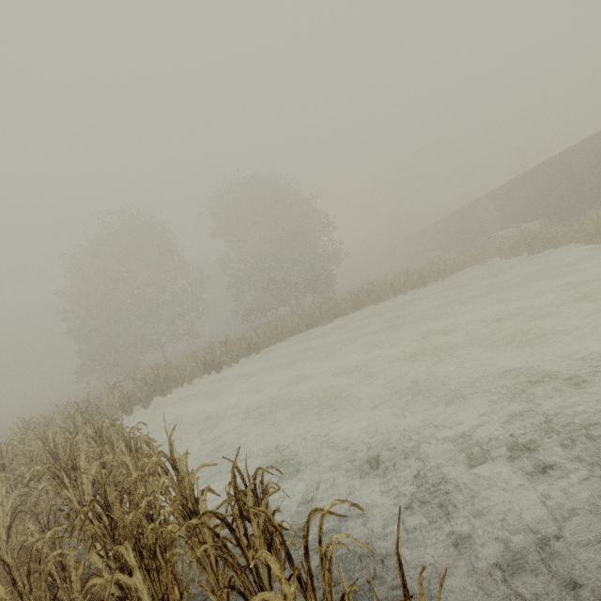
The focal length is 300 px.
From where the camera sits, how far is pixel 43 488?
4637mm

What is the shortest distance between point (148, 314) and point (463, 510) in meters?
32.7

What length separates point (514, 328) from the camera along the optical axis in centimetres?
923

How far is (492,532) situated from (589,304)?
9.01m

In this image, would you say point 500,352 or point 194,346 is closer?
point 500,352

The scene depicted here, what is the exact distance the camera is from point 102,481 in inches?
141

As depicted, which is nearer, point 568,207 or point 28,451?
point 28,451

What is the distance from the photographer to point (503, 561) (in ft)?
9.32

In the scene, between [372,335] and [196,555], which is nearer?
[196,555]

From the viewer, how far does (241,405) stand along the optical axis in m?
11.2

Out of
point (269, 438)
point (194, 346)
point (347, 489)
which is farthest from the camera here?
point (194, 346)

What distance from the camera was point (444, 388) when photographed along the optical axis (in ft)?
22.5

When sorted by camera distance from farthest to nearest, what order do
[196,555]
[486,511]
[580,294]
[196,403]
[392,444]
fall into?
[196,403] > [580,294] > [392,444] > [486,511] > [196,555]

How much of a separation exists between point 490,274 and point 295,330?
14107 mm

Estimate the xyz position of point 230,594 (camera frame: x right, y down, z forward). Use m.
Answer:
(-0.72, 3.05, 3.11)

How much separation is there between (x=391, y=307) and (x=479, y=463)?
57.6 ft

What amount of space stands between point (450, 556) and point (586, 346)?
236 inches

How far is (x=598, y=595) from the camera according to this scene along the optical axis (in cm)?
236

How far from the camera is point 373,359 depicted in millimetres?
11383

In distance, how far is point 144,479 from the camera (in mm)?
3242

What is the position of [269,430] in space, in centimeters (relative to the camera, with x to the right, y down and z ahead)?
(-80, 341, 788)
